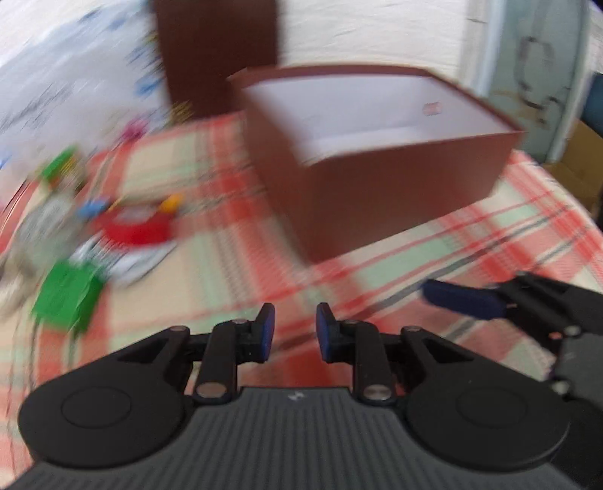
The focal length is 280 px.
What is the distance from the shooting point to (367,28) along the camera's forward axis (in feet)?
1.38

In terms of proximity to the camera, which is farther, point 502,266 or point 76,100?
point 76,100

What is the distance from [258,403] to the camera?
54mm

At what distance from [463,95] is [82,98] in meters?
0.59

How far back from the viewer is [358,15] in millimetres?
396

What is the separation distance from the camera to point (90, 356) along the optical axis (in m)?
0.16

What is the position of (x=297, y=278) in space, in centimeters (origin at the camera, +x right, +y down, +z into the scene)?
(0.2, 2.7, 22.0)

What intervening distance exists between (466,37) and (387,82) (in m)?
0.46

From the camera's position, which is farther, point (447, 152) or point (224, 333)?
point (447, 152)

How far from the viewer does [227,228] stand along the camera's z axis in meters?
0.26

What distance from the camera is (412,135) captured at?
14.49 inches

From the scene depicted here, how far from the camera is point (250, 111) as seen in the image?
0.24 metres

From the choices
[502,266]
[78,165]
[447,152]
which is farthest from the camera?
[78,165]

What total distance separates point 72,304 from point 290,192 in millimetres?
199

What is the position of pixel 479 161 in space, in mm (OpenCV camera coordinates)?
(178, -79, 221)

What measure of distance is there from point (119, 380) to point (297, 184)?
6.10 inches

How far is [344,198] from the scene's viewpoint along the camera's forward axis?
0.18m

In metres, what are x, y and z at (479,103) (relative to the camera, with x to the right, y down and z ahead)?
(0.249, -0.188, 0.284)

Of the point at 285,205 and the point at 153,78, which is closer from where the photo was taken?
the point at 285,205

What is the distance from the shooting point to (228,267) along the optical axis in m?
0.23

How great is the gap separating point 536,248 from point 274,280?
0.991 ft

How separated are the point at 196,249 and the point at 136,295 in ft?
0.22

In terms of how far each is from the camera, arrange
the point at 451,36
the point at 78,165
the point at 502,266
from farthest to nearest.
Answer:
the point at 451,36
the point at 78,165
the point at 502,266
